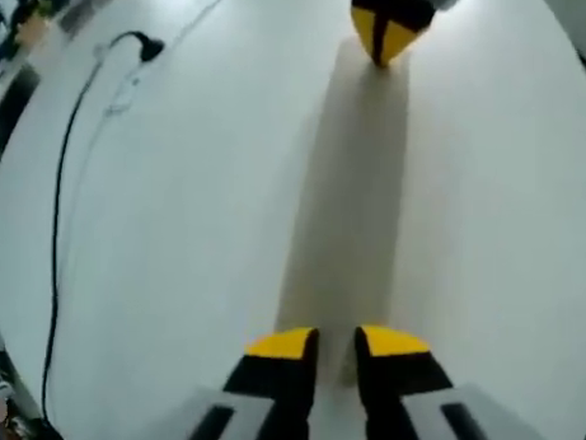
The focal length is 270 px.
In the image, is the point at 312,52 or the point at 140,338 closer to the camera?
the point at 140,338

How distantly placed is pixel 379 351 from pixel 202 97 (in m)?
0.238

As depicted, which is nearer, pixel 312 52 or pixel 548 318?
pixel 548 318

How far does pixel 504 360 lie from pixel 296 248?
0.541ft

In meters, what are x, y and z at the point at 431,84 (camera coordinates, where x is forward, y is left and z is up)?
(0.186, -0.116, 0.118)

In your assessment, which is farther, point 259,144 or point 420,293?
point 259,144

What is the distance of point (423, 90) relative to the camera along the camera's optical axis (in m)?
0.185

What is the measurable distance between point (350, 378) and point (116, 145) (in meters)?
0.285

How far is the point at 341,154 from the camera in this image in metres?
0.155

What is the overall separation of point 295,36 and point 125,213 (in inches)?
9.12

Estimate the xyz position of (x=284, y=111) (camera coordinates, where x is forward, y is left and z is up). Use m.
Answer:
(0.198, 0.009, 0.085)

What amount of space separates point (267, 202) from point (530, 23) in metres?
0.489

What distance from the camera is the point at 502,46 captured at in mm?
191

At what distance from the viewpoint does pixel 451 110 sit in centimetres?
17.6

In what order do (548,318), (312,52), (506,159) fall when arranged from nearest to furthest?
(548,318)
(506,159)
(312,52)

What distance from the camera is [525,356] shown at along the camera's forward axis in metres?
0.117

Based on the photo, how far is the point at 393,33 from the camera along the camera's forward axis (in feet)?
0.411

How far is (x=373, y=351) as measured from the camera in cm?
8.9

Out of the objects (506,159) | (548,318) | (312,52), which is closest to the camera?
(548,318)

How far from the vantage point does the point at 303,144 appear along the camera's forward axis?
186 mm

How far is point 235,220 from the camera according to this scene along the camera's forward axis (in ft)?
0.587

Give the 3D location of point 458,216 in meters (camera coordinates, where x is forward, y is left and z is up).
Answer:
(0.154, -0.110, 0.001)

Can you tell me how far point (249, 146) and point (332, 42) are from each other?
5.35 inches
